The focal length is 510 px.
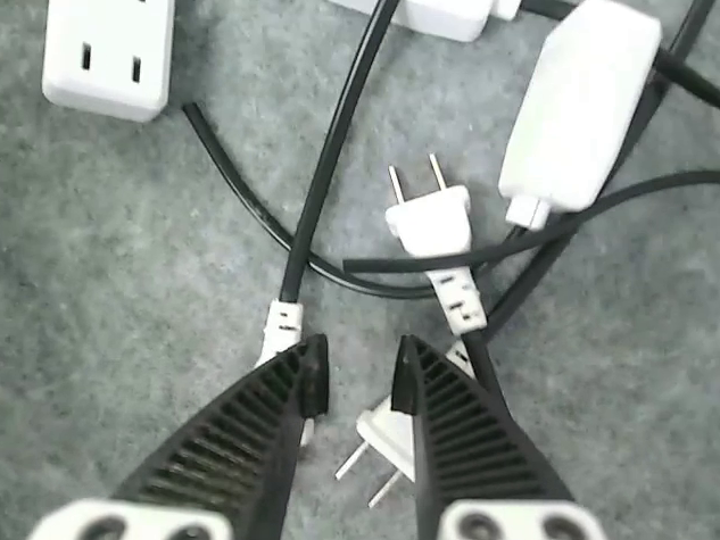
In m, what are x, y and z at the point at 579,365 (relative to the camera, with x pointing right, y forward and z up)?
(0.066, 0.152, -0.029)

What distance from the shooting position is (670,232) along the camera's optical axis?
151 mm

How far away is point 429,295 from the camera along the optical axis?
5.81 inches

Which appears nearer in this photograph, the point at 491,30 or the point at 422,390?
the point at 422,390

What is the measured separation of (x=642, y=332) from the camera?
0.497 ft

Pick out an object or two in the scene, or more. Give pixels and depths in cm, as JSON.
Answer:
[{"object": "flat-pronged white plug", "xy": [382, 439], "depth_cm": 14.2}]

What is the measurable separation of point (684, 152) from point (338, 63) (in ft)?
0.35

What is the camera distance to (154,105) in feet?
0.47

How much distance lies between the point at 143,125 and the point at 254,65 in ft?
0.13

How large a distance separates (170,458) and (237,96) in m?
0.11

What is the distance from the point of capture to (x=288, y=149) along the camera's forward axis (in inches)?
6.15

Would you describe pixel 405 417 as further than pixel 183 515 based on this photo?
Yes

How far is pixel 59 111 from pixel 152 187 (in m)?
0.04

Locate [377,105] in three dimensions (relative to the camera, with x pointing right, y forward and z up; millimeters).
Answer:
(5, 155, 50)

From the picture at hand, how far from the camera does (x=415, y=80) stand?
6.08 inches

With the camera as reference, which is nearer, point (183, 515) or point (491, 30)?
point (183, 515)

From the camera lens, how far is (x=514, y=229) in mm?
141

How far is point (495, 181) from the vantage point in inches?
6.03
